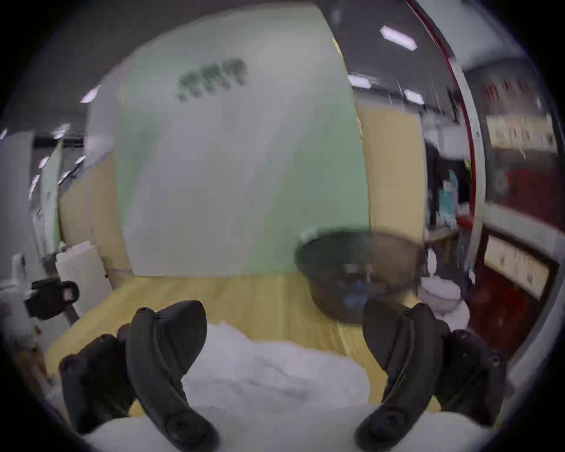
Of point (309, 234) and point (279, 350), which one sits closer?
point (279, 350)

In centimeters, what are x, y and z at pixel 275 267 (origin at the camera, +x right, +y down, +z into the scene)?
(-2.7, 15.9, 63.0)

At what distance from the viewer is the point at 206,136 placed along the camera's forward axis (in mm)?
533

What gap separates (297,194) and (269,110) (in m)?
0.338

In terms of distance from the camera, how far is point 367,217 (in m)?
0.597

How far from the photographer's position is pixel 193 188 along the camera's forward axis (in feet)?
1.869

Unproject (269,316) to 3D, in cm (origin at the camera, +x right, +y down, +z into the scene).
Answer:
(-3.6, 25.6, 43.3)

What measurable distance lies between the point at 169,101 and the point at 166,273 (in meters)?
0.783

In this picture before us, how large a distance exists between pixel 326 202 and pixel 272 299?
382 mm

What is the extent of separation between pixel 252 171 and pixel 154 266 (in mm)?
632

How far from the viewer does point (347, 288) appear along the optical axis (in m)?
0.300

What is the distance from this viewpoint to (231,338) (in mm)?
337

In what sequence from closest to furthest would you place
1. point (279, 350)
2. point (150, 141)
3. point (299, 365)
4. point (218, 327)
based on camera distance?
point (299, 365)
point (279, 350)
point (218, 327)
point (150, 141)

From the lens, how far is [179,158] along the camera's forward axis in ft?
1.789

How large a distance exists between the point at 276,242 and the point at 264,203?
150 millimetres

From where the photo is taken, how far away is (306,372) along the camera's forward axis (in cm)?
23.7

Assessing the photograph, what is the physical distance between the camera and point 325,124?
20.95 inches

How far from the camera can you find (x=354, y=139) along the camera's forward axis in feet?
1.777

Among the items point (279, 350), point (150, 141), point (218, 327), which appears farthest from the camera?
point (150, 141)

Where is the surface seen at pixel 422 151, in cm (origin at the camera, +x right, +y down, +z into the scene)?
(69.8, -37.0, 58.7)

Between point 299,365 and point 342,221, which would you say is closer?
point 299,365

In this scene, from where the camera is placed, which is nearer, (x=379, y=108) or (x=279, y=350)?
(x=279, y=350)

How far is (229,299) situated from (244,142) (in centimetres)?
55.0
